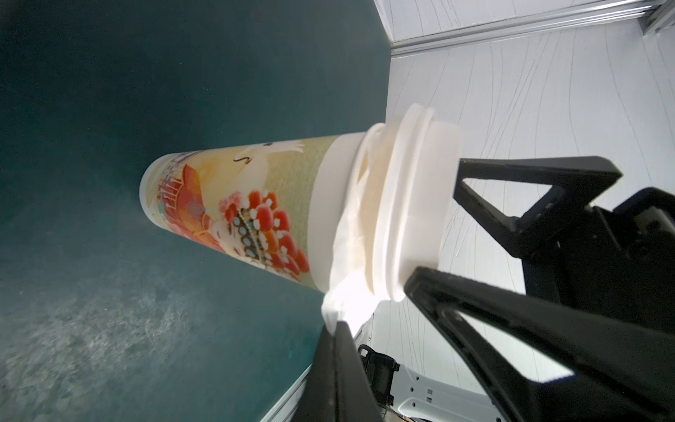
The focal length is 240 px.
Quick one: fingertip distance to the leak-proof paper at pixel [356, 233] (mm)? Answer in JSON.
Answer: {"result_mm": 44}
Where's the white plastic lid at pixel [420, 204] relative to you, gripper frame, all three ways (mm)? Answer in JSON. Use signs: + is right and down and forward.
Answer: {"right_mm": 29, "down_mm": -52, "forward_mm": 10}
